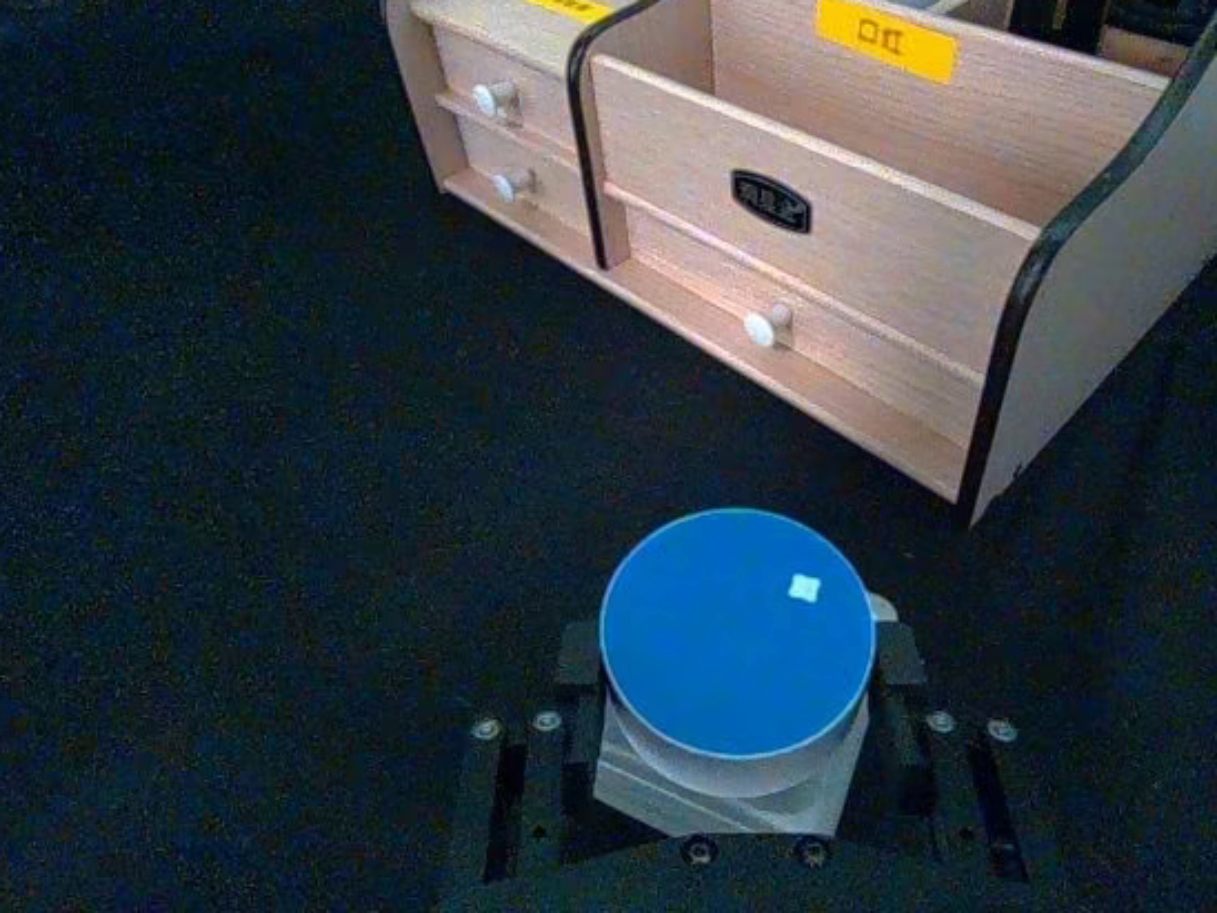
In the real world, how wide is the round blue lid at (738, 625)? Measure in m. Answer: 0.046
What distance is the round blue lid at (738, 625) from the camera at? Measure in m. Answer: 0.148
